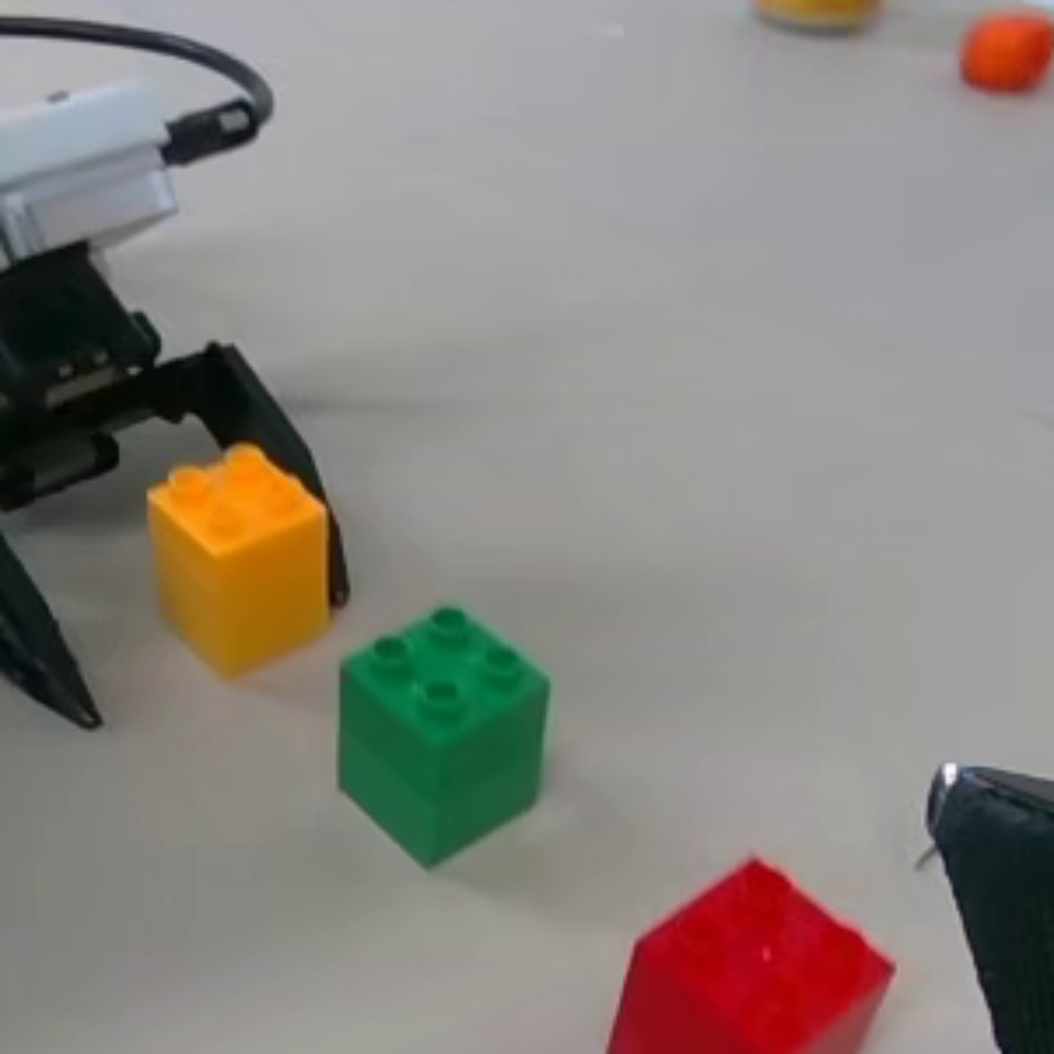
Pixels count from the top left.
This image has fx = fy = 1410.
> Confirm or deny: the yellow-orange cube located at (239, 534) is wider than 2 centimetres. Write 1 for yes and 0 for no.
1
> Tell me which of the green cube located at (439, 744) and the red cube located at (751, 992) sits nearer to the lens.
red cube
